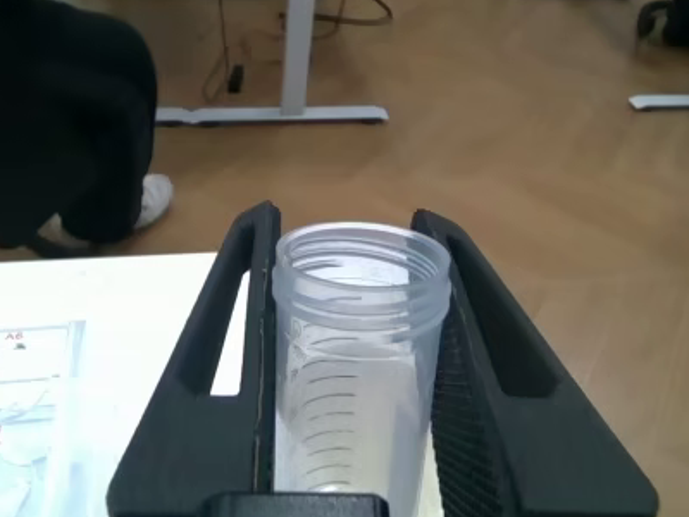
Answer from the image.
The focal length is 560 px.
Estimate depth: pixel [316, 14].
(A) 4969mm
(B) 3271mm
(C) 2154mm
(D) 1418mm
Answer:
(C) 2154mm
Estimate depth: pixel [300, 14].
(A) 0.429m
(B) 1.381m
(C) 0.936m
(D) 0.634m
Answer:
(B) 1.381m
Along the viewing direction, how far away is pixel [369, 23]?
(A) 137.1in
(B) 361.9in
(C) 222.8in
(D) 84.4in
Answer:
(D) 84.4in
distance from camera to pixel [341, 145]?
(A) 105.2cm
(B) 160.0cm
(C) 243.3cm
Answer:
(B) 160.0cm
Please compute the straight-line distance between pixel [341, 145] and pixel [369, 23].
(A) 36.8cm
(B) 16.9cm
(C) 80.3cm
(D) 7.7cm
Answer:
(C) 80.3cm
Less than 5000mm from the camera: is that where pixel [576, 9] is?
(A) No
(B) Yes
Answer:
(B) Yes
